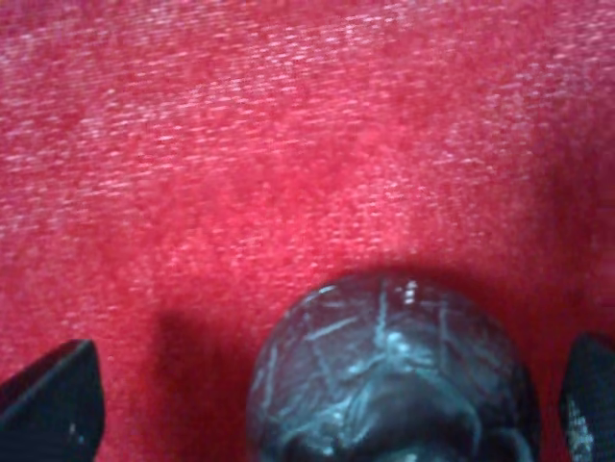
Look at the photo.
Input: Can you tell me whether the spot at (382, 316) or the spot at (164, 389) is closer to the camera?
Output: the spot at (382, 316)
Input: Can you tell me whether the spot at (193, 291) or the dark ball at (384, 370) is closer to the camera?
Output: the dark ball at (384, 370)
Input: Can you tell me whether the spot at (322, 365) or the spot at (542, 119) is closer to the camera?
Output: the spot at (322, 365)
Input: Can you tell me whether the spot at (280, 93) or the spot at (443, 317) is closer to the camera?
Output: the spot at (443, 317)
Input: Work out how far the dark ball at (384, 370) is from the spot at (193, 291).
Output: about 6.2 centimeters
